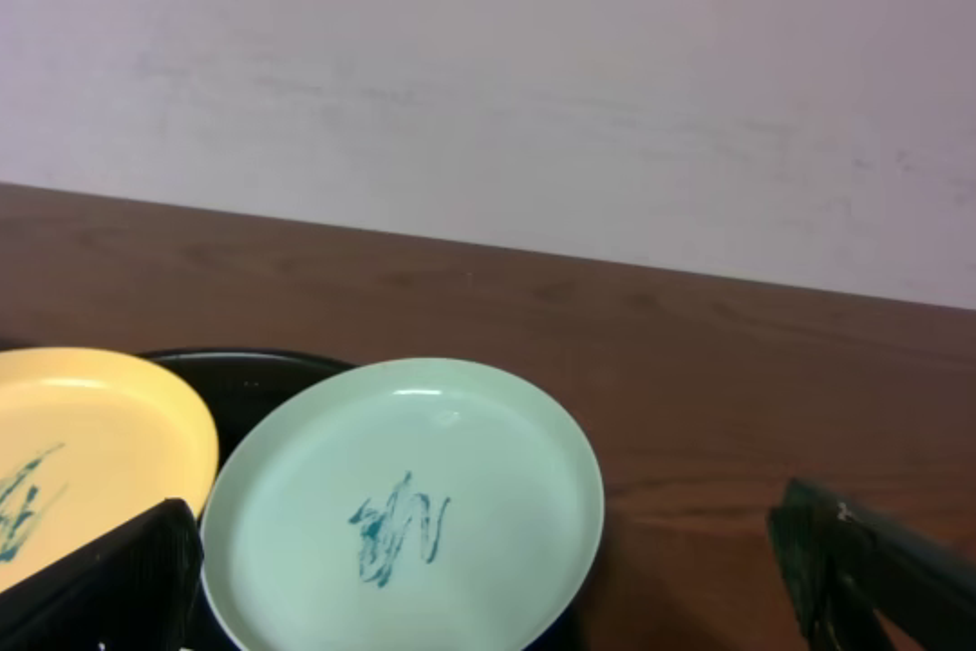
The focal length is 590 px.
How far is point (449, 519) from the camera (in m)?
0.275
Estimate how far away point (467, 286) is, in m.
0.535
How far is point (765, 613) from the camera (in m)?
0.277
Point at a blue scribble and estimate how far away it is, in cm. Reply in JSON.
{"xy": [2, 512], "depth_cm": 26.2}
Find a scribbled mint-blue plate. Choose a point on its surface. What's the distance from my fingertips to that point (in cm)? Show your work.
Where the fingertips would meet: at (468, 538), depth ~ 9.5 cm
Scribbled mint-blue plate: at (405, 514), depth ~ 27.6 cm
Forward = object depth - fingertip depth = 27.6 - 9.5 = 18.1 cm
Right of the fingertips ~ -3.0 cm
Down from the fingertips ~ 5.5 cm
Total distance = sqrt(forward**2 + right**2 + down**2) = sqrt(18.1**2 + (-3.0)**2 + 5.5**2) = 19.2 cm
